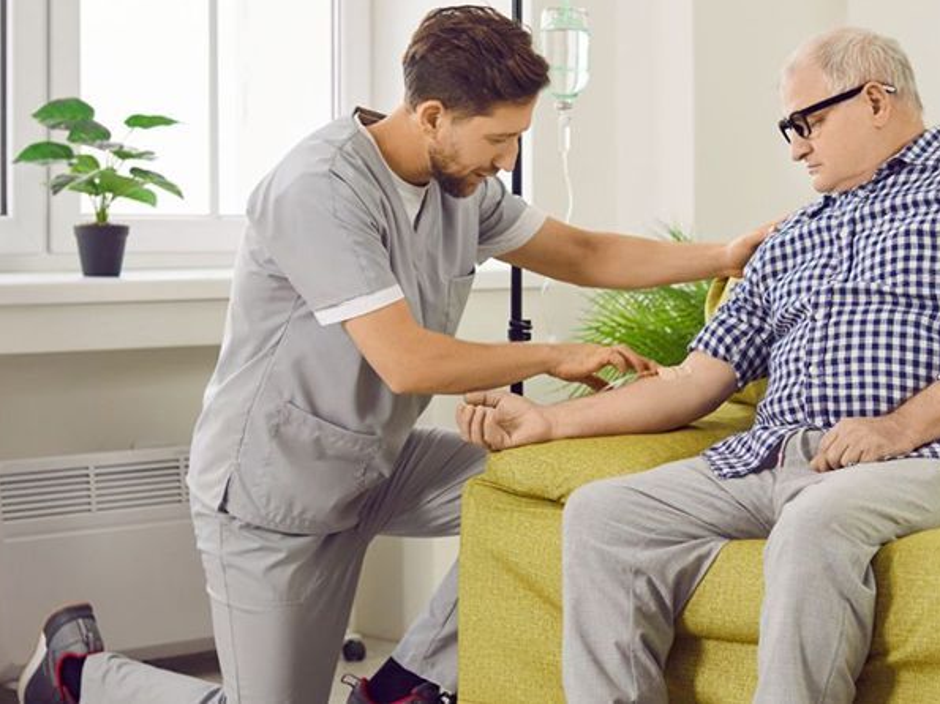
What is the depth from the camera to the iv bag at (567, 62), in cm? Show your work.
Edges: (563, 3), (563, 107)
True size across the line of sight ≈ 20.2 cm
Apparent size = 107 − 3 = 104 px
Focal length ≈ 1680 px
Distance from the camera = focal length × true size ÷ apparent size = 1680 × 20.2 ÷ 104 = 326.3 cm
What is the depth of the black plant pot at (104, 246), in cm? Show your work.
Edges: (73, 231), (129, 231)
True size across the line of sight ≈ 10.5 cm
Apparent size = 129 − 73 = 56 px
Distance from the camera = focal length × true size ÷ apparent size = 1680 × 10.5 ÷ 56 = 315.0 cm
